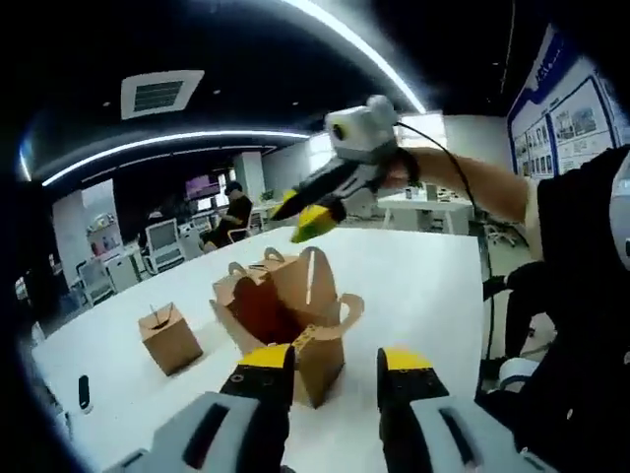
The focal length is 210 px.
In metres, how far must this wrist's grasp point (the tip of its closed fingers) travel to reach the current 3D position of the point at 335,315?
0.130

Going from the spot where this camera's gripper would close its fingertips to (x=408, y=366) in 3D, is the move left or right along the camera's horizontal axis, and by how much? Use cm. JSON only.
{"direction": "right", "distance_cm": 4.1}

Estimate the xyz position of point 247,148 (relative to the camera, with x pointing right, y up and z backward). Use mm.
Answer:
(-2421, 3062, -5221)

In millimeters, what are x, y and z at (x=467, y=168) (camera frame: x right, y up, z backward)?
(194, 118, -229)

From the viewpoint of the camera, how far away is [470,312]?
32.0cm

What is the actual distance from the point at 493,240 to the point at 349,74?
10.958ft

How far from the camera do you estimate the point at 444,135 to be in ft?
11.206

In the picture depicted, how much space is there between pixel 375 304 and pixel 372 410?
0.237 metres

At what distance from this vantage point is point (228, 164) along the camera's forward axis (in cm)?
526.8

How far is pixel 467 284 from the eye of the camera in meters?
0.414

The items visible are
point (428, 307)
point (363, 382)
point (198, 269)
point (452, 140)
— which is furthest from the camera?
point (452, 140)

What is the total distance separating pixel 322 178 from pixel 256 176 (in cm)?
620.4

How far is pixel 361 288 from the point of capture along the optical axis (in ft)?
1.580

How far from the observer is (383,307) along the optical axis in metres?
0.396

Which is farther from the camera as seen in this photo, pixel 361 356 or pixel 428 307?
pixel 428 307

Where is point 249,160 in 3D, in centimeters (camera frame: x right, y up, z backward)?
(-237.5, 272.8, -538.6)

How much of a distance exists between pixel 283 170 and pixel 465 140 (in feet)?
16.039

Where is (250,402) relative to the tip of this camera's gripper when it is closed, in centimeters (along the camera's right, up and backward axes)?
(-2.5, -0.1, 7.0)

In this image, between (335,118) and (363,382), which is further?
(363,382)

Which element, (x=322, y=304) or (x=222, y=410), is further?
(x=322, y=304)

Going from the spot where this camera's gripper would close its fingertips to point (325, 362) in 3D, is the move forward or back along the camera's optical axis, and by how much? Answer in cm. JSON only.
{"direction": "forward", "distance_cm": 10.0}

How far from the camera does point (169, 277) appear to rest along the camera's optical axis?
70.8 centimetres

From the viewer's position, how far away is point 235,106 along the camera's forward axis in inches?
98.22

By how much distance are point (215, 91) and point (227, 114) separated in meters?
0.996

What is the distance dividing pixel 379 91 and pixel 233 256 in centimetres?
366.8

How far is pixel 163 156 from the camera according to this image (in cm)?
327.8

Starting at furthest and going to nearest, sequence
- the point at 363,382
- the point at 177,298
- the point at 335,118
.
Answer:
the point at 177,298, the point at 363,382, the point at 335,118
